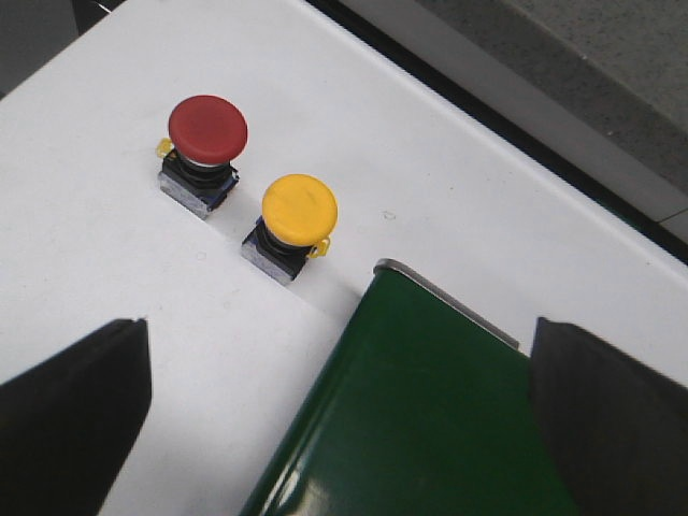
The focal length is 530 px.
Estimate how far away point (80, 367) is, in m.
0.075
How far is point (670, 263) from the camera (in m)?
0.418
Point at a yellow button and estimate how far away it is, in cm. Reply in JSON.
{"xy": [299, 204], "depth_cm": 26.1}
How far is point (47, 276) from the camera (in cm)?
28.4
